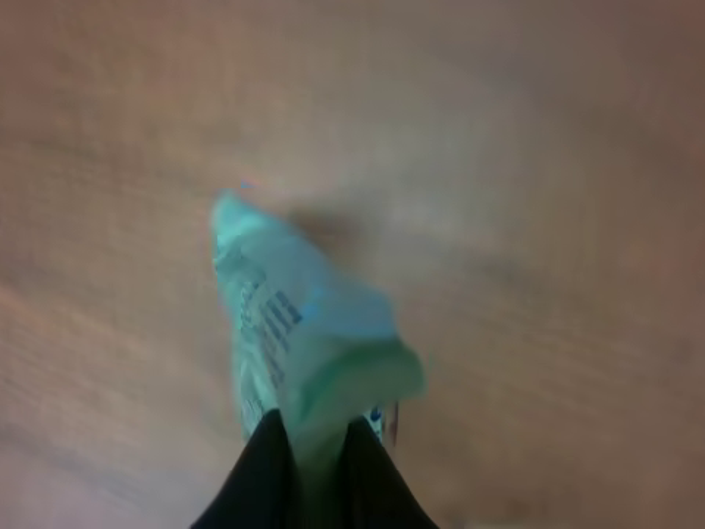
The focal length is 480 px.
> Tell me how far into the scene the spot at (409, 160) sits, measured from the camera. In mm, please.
260
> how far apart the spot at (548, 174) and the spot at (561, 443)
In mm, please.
147
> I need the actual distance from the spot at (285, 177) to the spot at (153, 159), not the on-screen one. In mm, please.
72
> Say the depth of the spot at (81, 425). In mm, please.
251
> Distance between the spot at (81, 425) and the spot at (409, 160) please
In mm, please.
229
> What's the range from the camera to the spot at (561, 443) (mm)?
263
